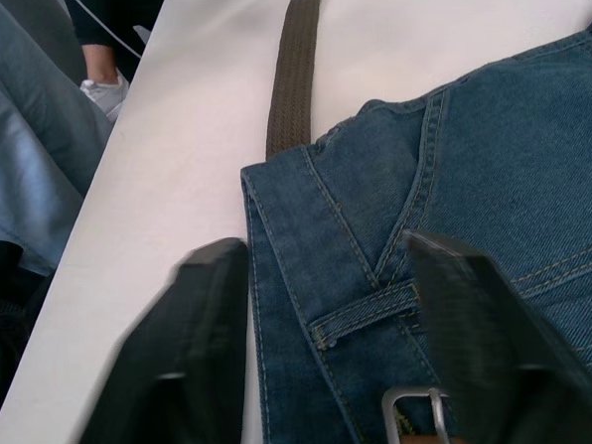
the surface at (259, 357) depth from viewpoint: 14.7 centimeters.
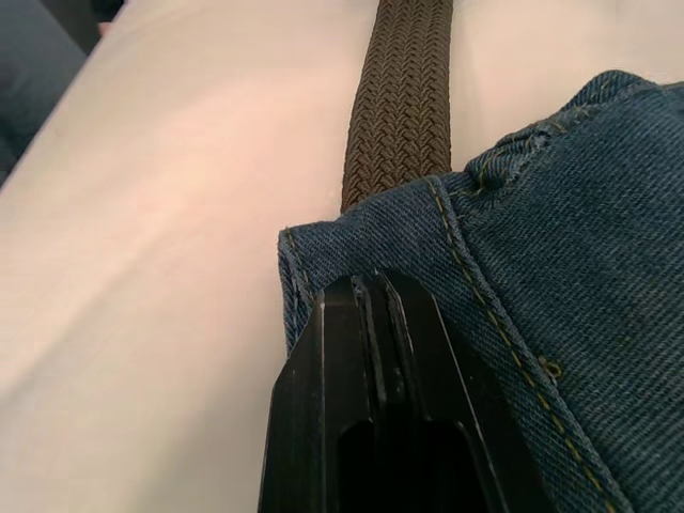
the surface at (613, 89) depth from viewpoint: 9.9 centimeters.
